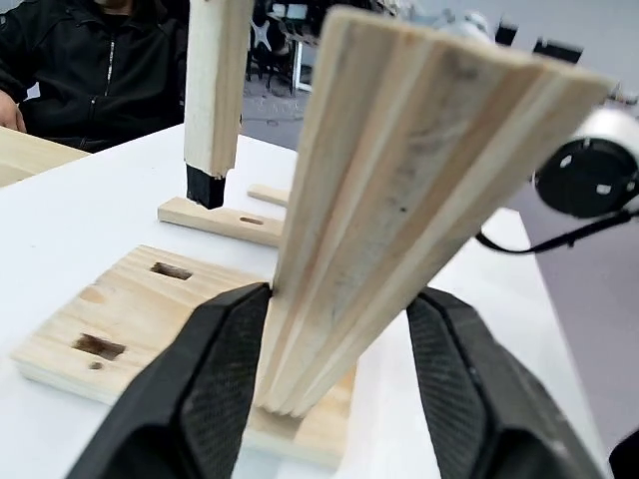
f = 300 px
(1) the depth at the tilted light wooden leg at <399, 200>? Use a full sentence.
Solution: In this image, the depth of the tilted light wooden leg at <399, 200> is roughly 6.5 cm.
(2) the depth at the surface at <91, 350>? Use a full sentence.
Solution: In this image, the depth of the surface at <91, 350> is roughly 21.8 cm.
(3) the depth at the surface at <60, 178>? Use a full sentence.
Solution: In this image, the depth of the surface at <60, 178> is roughly 40.9 cm.
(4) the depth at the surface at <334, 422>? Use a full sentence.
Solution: In this image, the depth of the surface at <334, 422> is roughly 19.5 cm.
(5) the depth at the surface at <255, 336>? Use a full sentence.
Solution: In this image, the depth of the surface at <255, 336> is roughly 8.7 cm.
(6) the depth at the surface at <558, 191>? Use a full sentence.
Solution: In this image, the depth of the surface at <558, 191> is roughly 22.1 cm.
